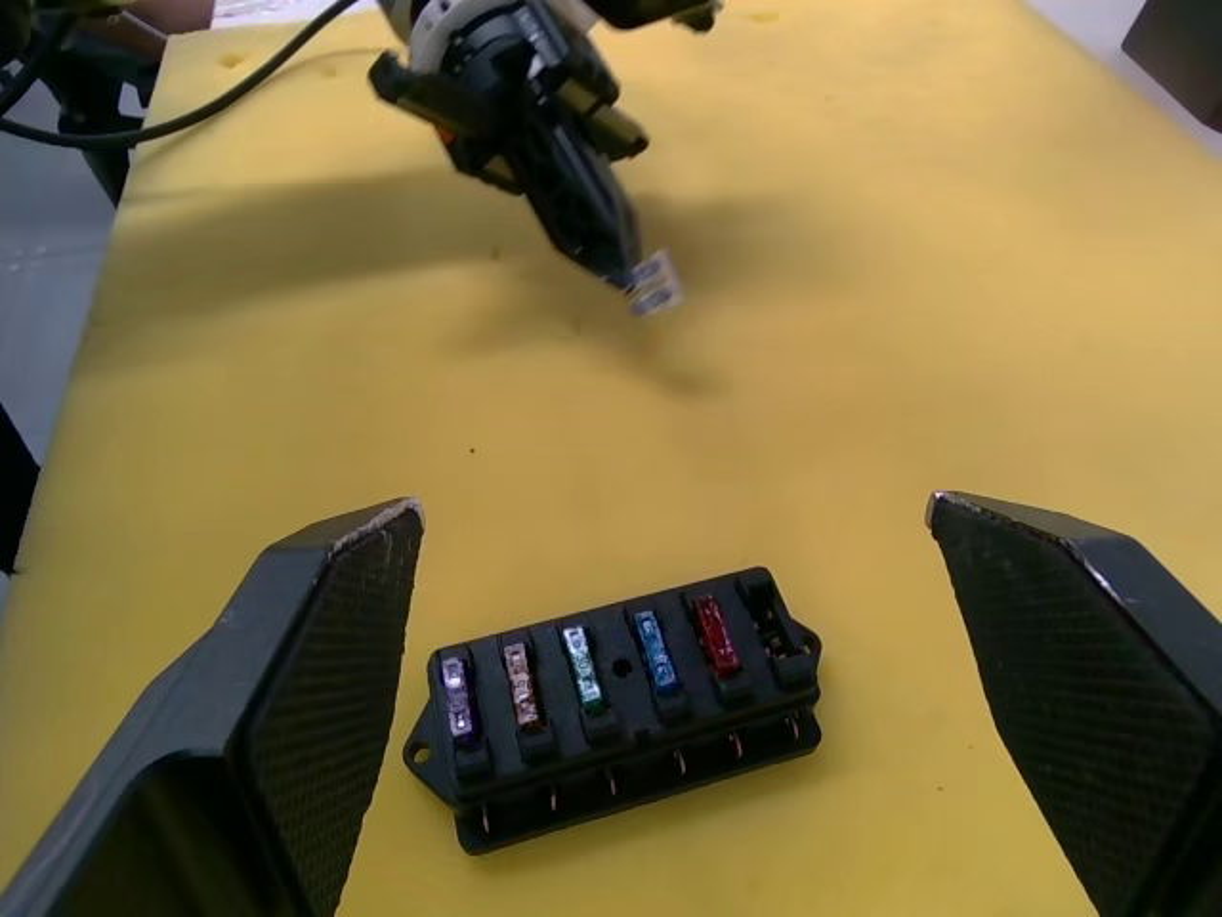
In real life, the black oblong fuse box seen at (566,721) is about 11 cm long.
The width across the black oblong fuse box seen at (566,721) works out to 5 cm.
Relative to the camera, the red fuse seen at (715,639) sits at a depth of 19 cm.
